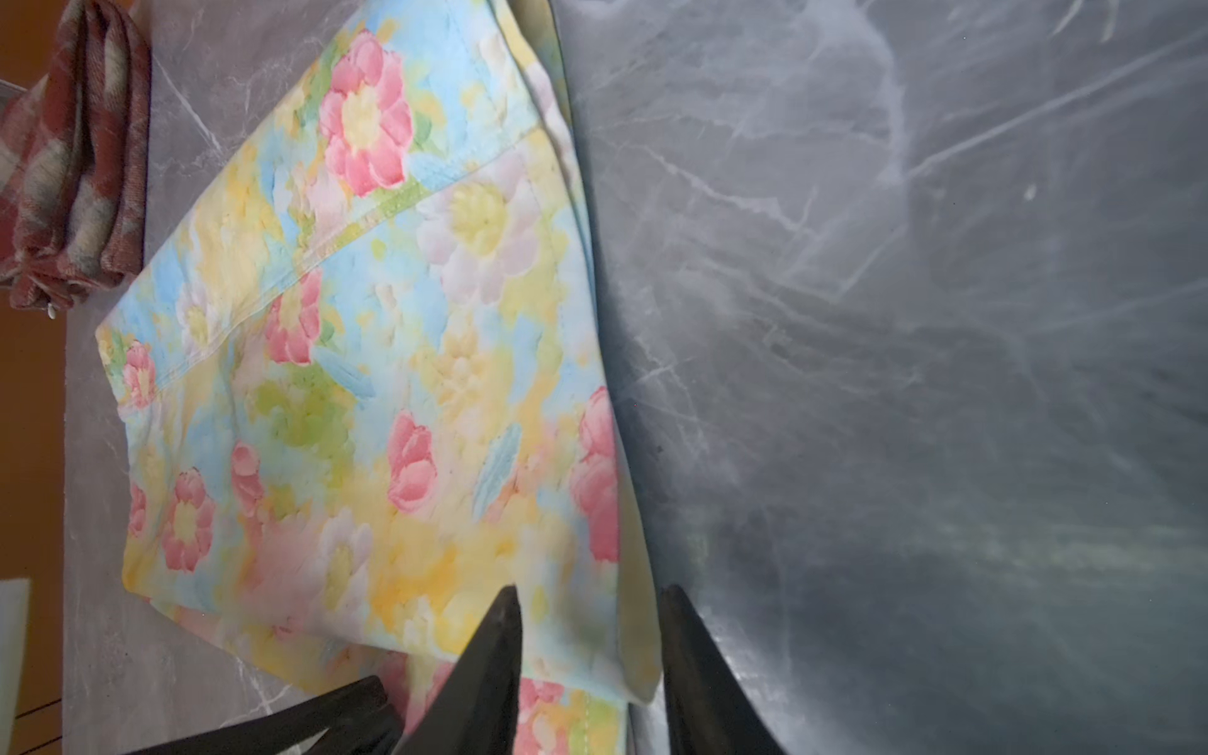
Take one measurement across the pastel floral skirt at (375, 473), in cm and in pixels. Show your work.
Real span ≈ 23.0 cm
Edge pixels: (330, 44), (401, 709)
Span in the image = √((401 - 330)² + (709 - 44)²) = 669 px
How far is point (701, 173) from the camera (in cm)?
11.7
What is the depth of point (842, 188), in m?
0.100
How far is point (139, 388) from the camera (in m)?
0.279
